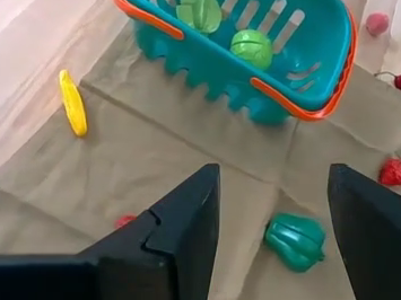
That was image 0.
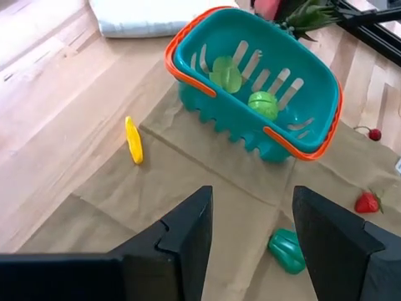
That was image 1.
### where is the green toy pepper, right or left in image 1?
right

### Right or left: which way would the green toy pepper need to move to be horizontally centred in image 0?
left

